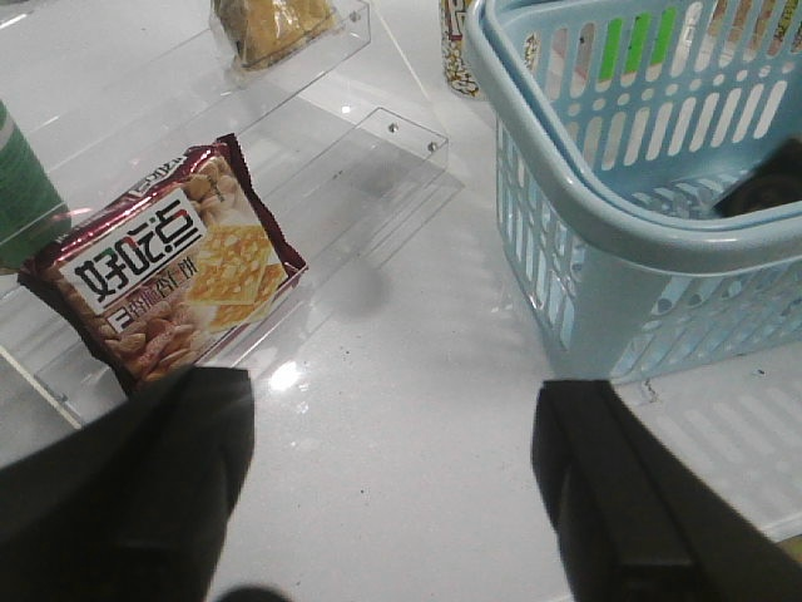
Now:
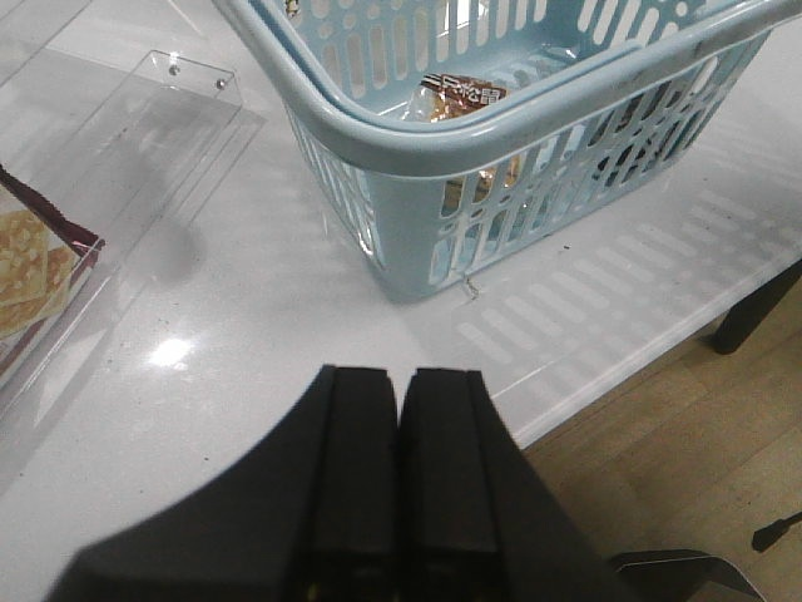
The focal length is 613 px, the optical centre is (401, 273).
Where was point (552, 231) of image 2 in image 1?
[747, 351]
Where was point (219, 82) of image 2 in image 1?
[432, 145]
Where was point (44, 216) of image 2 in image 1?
[270, 234]
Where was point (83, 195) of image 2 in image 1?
[295, 222]
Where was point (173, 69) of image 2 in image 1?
[392, 127]
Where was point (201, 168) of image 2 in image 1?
[399, 218]
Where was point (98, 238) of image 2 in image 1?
[305, 264]
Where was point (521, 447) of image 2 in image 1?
hidden
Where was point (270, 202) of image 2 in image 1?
[457, 262]
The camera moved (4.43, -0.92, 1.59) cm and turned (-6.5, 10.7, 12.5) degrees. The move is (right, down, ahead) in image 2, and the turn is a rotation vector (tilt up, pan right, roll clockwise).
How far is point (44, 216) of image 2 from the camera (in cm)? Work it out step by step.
Match in image 1: (270, 234)
Lens distortion: small
With the camera's turn undone = (270, 234) rotated by (6.5, -10.7, -12.5) degrees = (128, 204)
Disparity in x = 128 - 44 = 84 px
Pixels from centre = 128 - 401 = -273 px
Depth = (focal length * move right - pixels from centre * move ahead) / disparity = (613 * 4.43 - (-273) * 1.59) / 84 = (2715.59 - (-434.07)) / 84 = 3149.66 / 84 = 37.5 cm
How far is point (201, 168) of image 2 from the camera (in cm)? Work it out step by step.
Match in image 1: (399, 218)
Lens distortion: small
With the camera's turn undone = (399, 218) rotated by (6.5, -10.7, -12.5) degrees = (263, 160)
Disparity in x = 263 - 201 = 62 px
Pixels from centre = 263 - 401 = -138 px
Depth = (focal length * move right - pixels from centre * move ahead) / disparity = (613 * 4.43 - (-138) * 1.59) / 62 = (2715.59 - (-219.42)) / 62 = 2935.01 / 62 = 47.3 cm
